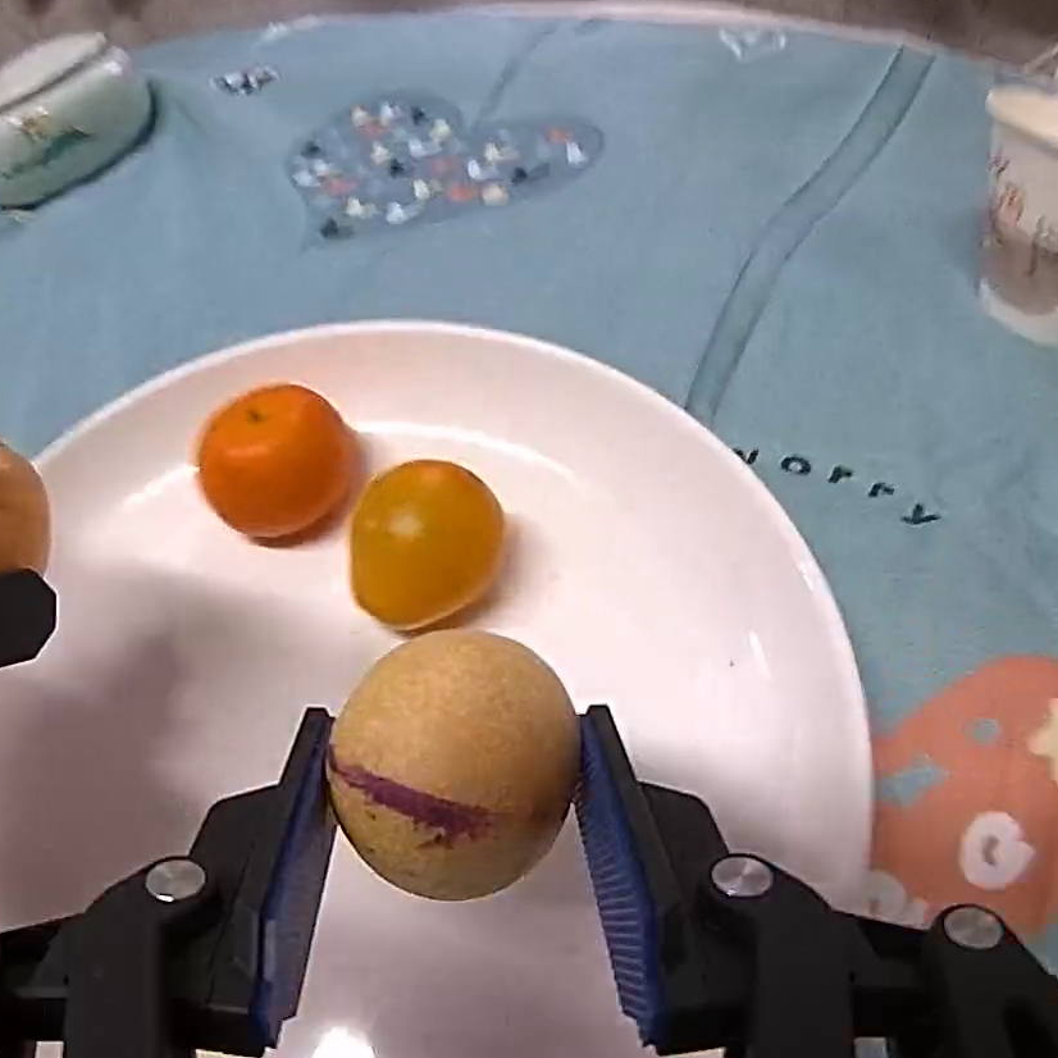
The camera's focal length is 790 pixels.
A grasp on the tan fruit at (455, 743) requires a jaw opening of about 35 mm.
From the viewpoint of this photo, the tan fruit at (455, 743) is 101 mm away.
